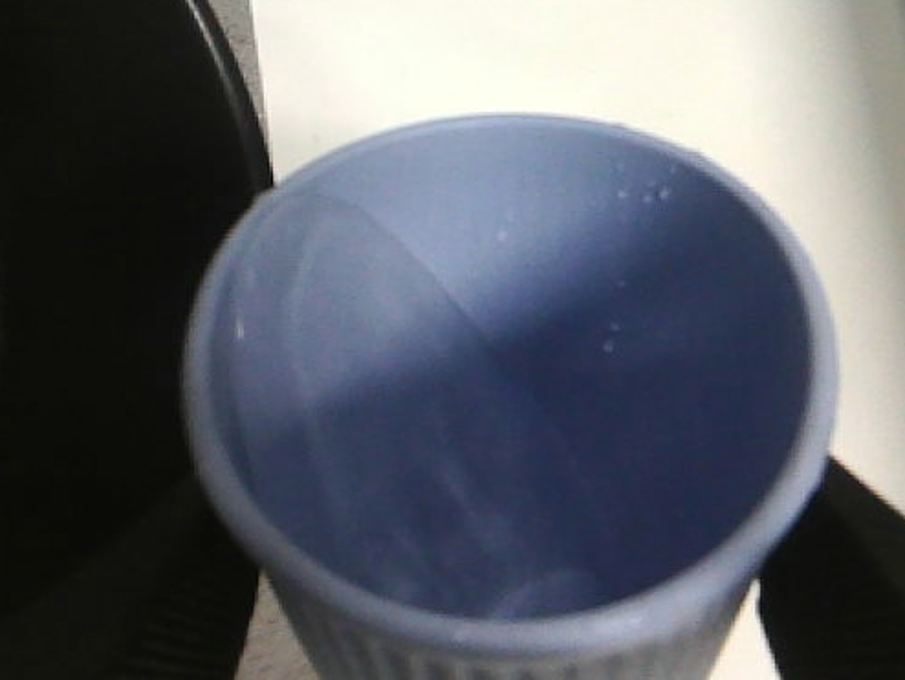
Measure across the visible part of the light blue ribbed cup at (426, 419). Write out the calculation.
Actual span ≈ 7.4 cm
Edge pixels: (187, 419), (834, 419)
Span in the image = 834 - 187 = 647 px
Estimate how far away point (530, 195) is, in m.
0.151
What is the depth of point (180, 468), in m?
0.187
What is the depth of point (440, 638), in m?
0.085
